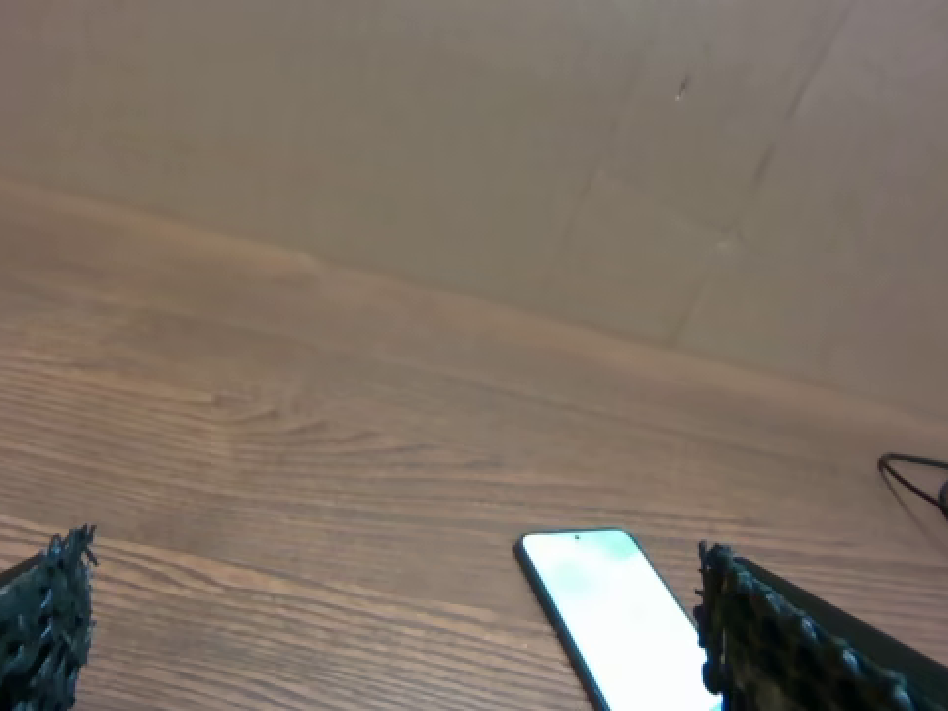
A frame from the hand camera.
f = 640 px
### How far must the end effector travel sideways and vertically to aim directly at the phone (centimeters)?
right: 10.9 cm; down: 18.4 cm

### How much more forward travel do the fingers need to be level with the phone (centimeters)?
15.4 cm

